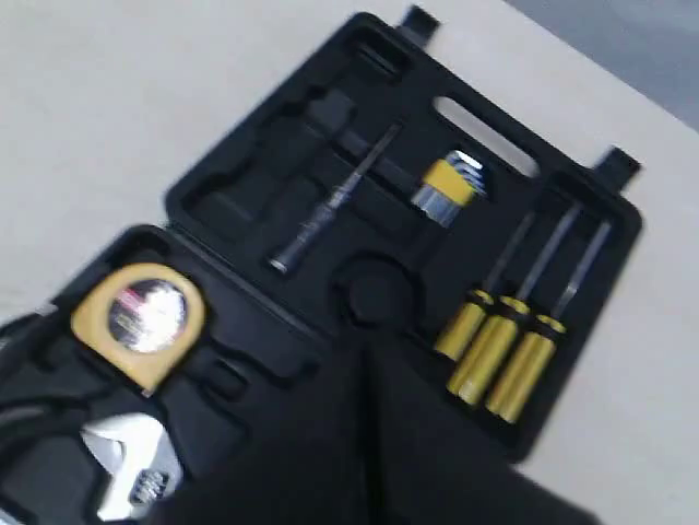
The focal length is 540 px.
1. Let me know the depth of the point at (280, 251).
332mm
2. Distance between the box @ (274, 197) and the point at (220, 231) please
41mm
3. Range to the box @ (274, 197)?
343mm
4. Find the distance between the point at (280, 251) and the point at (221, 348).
68mm
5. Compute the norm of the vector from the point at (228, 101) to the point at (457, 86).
171mm
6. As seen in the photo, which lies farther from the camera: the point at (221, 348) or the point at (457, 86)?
the point at (457, 86)
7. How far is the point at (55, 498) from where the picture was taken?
265mm
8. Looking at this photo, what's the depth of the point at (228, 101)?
387mm
